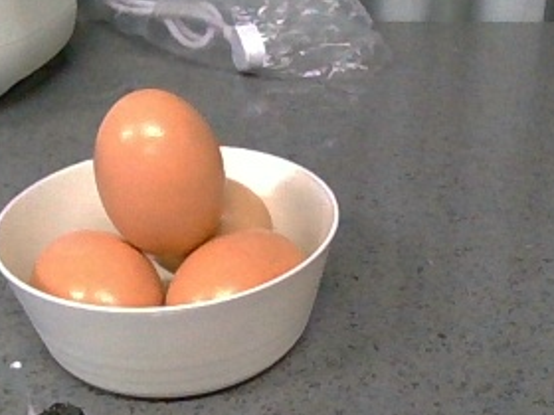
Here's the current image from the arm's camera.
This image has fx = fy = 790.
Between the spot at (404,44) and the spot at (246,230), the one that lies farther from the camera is the spot at (404,44).
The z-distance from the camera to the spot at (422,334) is twenty-nine centimetres.
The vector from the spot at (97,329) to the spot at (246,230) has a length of seven centimetres.
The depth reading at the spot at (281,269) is twenty-six centimetres.
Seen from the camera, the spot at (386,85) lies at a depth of fifty-four centimetres.
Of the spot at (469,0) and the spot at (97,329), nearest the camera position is the spot at (97,329).
